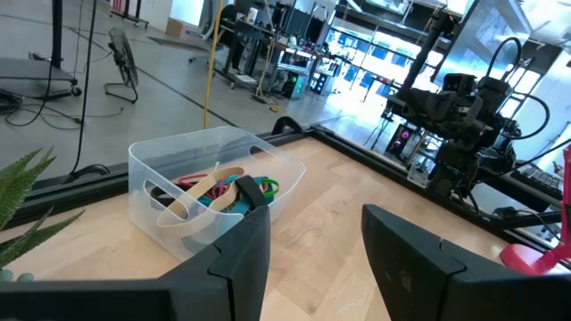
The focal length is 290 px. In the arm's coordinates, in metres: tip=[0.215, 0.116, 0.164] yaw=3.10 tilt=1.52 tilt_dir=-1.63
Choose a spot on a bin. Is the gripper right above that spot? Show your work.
Bin: at (147, 179)
Spot straight below the gripper: below the picture
Error right in the picture ≈ -0.114 m
Error up in the picture ≈ 0.153 m
Picture right, in the arm's axes = (cos(yaw), sin(yaw)) = (cos(3.10), sin(3.10)) = (-0.999, 0.042)
Picture up, in the arm's axes = (-sin(yaw), cos(yaw)) = (-0.042, -0.999)
Move = error right · picture right + error up · picture up = -0.114 · (-0.999, 0.042) + 0.153 · (-0.042, -0.999) = (0.107, -0.158) m
Goal = tip + move = (0.215, 0.116) + (0.107, -0.158) = (0.322, -0.042) m
Length of the move = √(0.107² + (-0.158)²) = 0.191 m
Lined up (within 0.02 m)? 0.191 ≥ 0.02, so no
